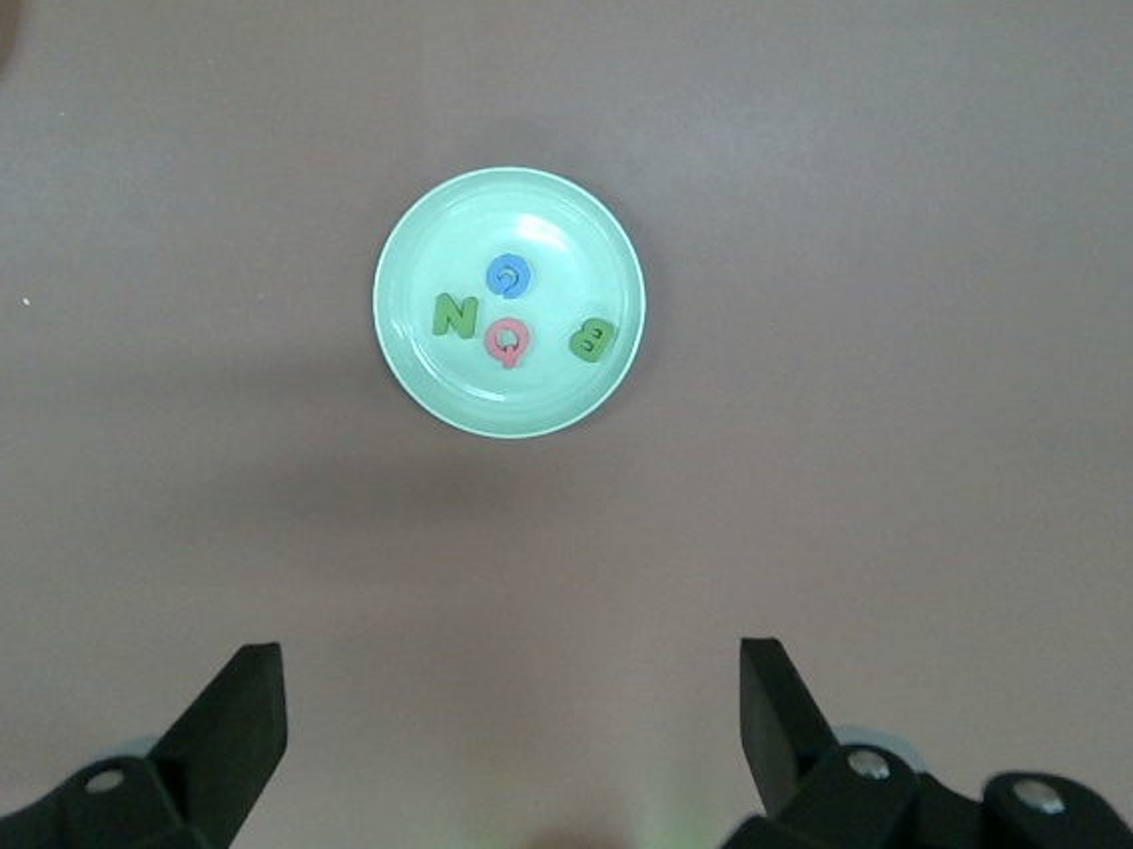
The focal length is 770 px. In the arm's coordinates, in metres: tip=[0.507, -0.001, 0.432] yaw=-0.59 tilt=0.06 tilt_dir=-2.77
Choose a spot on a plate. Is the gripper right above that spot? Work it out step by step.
Plate: at (507, 291)
Where the gripper would land: (561, 360)
Offset right in the picture ≈ -0.039 m
Offset up in the picture ≈ 0.053 m
Picture right, in the arm's axes = (cos(yaw), sin(yaw)) = (cos(-0.59), sin(-0.59)) = (0.831, -0.556)
Picture up, in the arm's axes = (-sin(yaw), cos(yaw)) = (0.556, 0.831)
Move = offset right × picture right + offset up × picture up = -0.039 × (0.831, -0.556) + 0.053 × (0.556, 0.831) = (-0.003, 0.066) m
Goal = tip + move = (0.507, -0.001) + (-0.003, 0.066) = (0.504, 0.065) m
Length of the move = √((-0.003)² + 0.066²) = 0.066 m
Lined up (within 0.02 m)? 0.066 ≥ 0.02, so no
